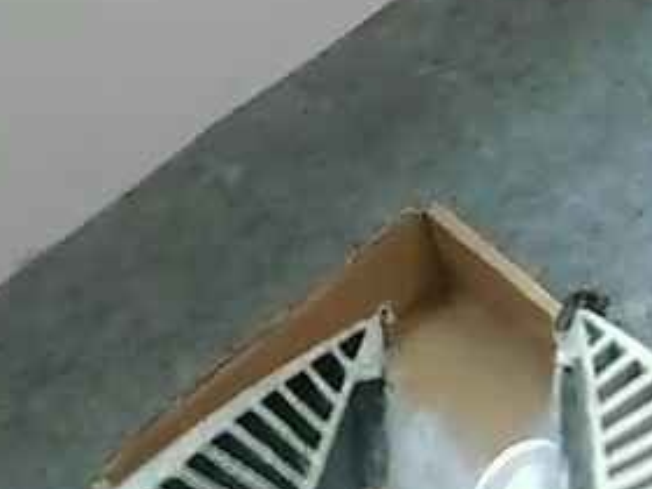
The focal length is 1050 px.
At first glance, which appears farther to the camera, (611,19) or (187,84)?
(187,84)

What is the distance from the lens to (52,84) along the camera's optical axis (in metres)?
0.461

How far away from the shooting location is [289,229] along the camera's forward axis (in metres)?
0.460

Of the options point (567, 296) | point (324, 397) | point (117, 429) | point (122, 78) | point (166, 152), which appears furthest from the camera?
point (166, 152)

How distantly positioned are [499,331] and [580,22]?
16.5cm

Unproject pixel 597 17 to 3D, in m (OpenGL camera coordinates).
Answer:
(0.123, 0.103, -0.465)

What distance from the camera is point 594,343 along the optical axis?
121 millimetres

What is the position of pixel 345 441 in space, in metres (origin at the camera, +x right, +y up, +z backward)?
(0.002, -0.022, -0.118)

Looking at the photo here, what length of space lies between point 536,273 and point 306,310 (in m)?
0.090

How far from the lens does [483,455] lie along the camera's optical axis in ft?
1.186

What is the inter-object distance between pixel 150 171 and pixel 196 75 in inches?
2.09

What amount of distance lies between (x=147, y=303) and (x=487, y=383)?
162mm

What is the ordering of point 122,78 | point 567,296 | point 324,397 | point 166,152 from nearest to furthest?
point 324,397
point 567,296
point 122,78
point 166,152

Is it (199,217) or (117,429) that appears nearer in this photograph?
(117,429)

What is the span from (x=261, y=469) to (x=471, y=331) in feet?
0.953

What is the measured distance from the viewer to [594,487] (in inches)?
3.88

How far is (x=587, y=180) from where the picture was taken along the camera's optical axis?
41.4 cm

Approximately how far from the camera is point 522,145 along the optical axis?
43.8 cm

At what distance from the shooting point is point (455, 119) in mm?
461

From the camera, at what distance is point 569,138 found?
0.431m

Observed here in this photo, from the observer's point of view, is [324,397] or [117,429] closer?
[324,397]

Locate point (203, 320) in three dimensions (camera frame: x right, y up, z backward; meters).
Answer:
(-0.051, -0.031, -0.447)

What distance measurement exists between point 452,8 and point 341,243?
0.464 ft
